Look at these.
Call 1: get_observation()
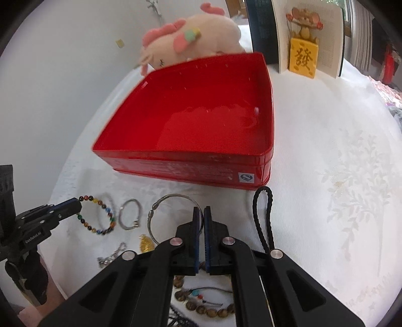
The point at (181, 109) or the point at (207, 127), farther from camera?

the point at (181, 109)

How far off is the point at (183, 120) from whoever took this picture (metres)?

0.261 m

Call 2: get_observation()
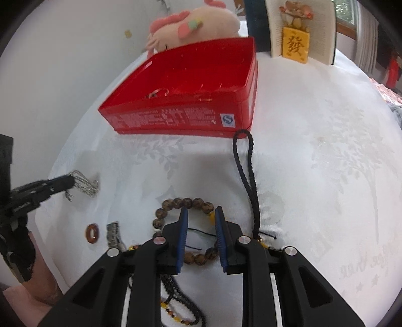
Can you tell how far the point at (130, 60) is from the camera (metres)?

1.057 m

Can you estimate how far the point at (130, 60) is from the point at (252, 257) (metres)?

1.612 m

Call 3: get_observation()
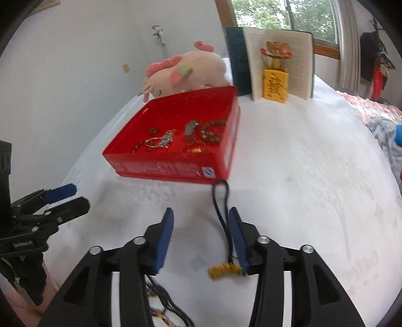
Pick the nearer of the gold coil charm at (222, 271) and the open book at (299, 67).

the gold coil charm

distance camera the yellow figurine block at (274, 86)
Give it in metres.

0.334 m

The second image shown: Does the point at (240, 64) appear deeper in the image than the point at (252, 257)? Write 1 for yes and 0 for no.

1

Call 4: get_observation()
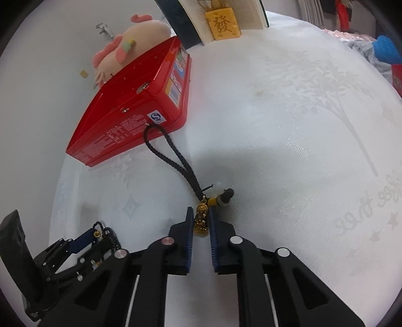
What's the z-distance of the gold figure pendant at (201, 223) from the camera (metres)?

0.115 m

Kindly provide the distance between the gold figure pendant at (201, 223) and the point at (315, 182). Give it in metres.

0.096 m

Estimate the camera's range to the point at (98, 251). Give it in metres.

0.136 m

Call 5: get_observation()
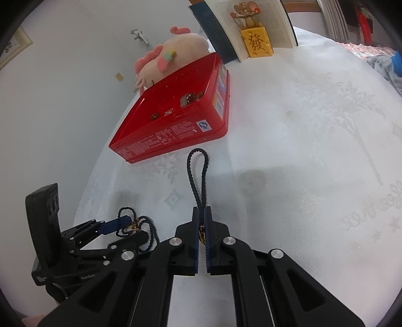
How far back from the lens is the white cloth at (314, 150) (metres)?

0.134 m

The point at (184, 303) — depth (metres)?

0.120 m

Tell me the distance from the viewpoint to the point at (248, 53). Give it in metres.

0.329 m

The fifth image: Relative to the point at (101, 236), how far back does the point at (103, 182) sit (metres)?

0.128 m

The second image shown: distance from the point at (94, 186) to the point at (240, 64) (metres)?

0.378 m

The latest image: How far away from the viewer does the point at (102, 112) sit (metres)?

1.121 m

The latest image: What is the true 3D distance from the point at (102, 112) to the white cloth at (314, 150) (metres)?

1.510 m

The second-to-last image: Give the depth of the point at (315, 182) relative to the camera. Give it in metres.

0.095 m

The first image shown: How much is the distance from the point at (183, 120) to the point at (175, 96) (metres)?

0.097 m

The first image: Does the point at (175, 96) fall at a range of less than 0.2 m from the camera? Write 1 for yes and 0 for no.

0

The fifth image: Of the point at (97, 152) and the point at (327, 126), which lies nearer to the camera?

the point at (327, 126)

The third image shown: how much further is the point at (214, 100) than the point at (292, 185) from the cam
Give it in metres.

0.165 m

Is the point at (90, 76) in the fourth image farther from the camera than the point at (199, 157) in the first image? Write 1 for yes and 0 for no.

1

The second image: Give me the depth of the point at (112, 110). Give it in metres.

0.198 m

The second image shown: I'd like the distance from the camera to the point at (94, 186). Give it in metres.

0.218 m

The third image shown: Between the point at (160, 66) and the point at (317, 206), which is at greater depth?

the point at (160, 66)

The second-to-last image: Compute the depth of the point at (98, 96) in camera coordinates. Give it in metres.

0.305 m

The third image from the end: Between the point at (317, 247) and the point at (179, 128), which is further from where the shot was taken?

the point at (179, 128)

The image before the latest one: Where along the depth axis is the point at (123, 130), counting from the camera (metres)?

0.179 m

